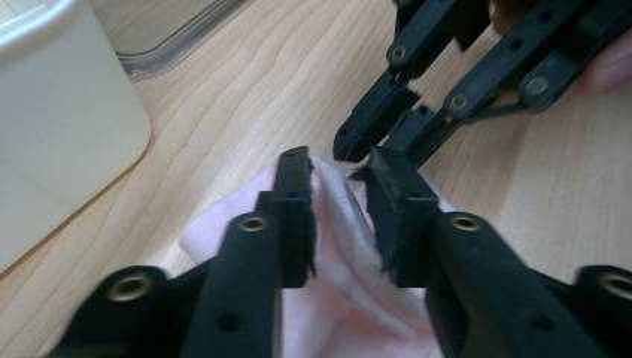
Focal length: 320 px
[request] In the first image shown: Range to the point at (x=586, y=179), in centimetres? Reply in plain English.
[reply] 15.8 cm, roughly.
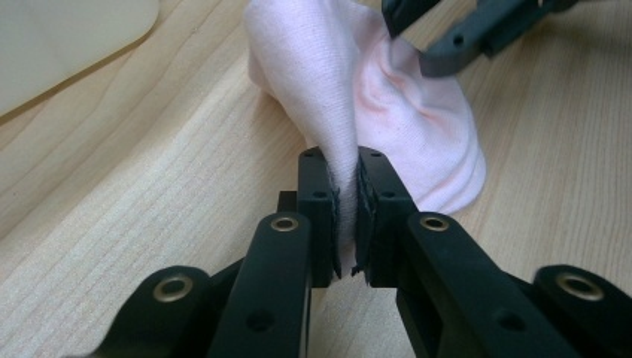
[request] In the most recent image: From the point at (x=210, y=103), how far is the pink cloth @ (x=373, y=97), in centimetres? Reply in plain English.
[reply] Around 6.6 cm, point to point.
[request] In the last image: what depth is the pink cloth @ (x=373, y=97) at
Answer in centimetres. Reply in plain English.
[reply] Its depth is about 11.4 cm.
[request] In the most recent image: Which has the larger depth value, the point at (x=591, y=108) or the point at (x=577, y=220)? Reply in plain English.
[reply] The point at (x=591, y=108) lies farther out.
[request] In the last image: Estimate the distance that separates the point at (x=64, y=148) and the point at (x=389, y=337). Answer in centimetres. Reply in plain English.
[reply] Roughly 12.8 cm.
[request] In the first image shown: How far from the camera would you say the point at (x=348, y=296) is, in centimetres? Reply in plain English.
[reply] About 10.0 cm.
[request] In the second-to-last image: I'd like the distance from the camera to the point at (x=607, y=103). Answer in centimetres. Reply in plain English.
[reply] 18.5 cm from the camera.
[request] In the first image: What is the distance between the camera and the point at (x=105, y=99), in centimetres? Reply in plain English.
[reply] Maybe 12.8 cm.
